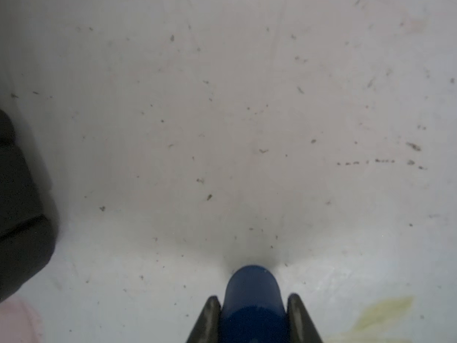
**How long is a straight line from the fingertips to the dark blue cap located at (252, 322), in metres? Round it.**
0.02

